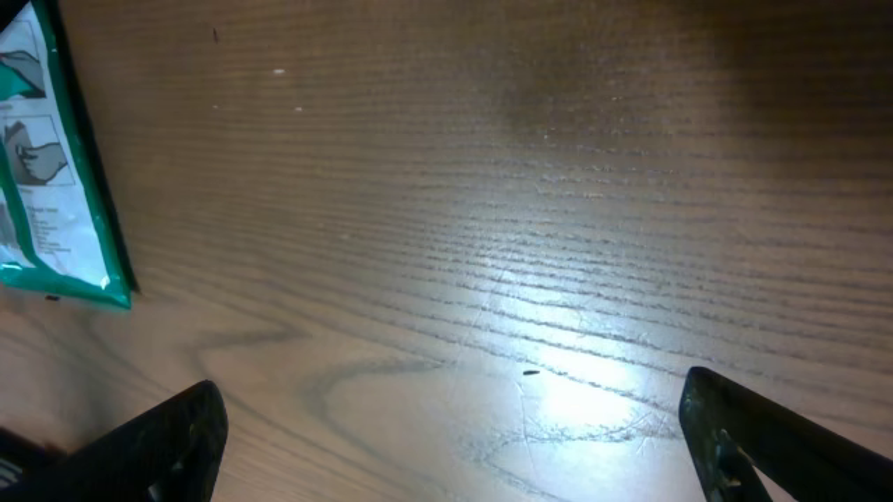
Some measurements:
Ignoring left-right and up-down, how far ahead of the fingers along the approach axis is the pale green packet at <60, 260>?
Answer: Looks like 18.1 centimeters.
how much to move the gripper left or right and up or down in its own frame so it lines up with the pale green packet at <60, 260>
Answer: It's 24.2 centimeters to the left and 5.2 centimeters down in the gripper's frame.
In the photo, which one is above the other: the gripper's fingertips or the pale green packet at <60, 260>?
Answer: In the photo, the pale green packet at <60, 260> is above the gripper's fingertips.
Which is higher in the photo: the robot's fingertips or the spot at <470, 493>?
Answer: The robot's fingertips are higher in the photo.
